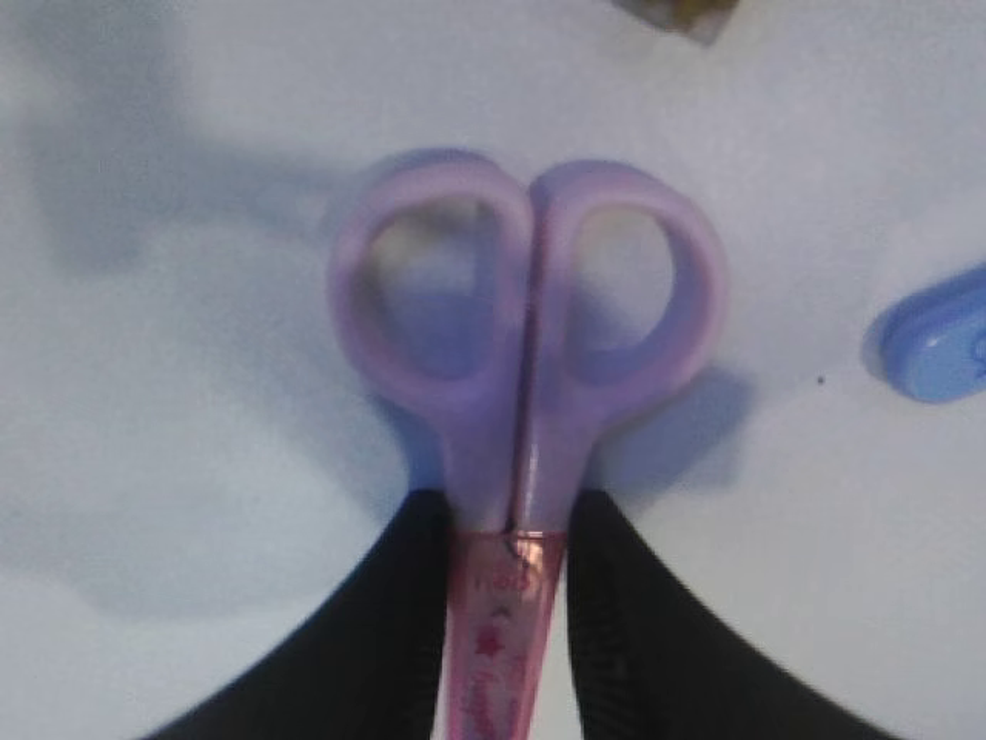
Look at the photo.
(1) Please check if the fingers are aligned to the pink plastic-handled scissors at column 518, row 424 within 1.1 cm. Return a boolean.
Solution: false
